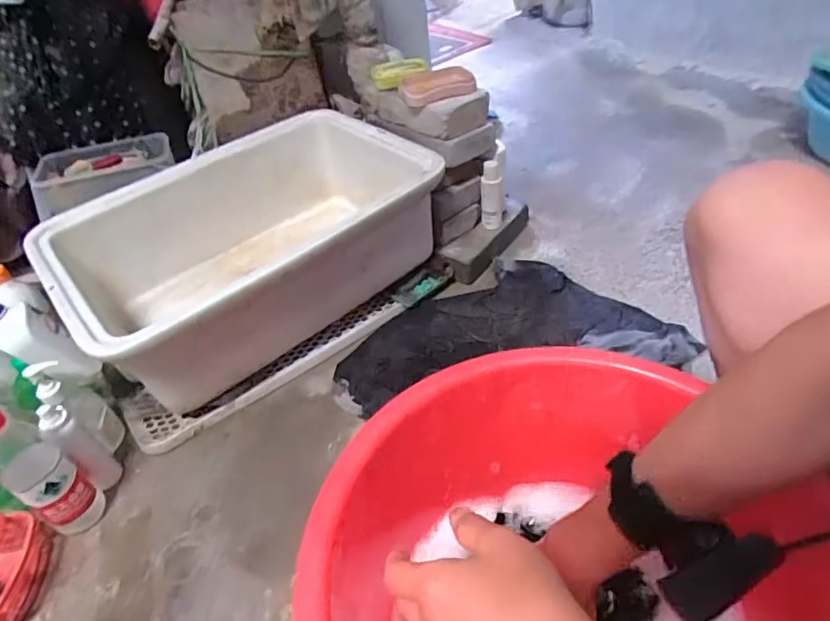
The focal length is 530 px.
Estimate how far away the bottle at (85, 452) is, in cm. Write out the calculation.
Opposite edges: (39, 408), (118, 482)
Physical size ≈ 14.2 cm
Size in pixels = √((118 − 39)² + (482 − 408)²) = 108 px
Depth = focal length × physical size / size in pixels = 530 × 14.2 / 108 = 69.7 cm
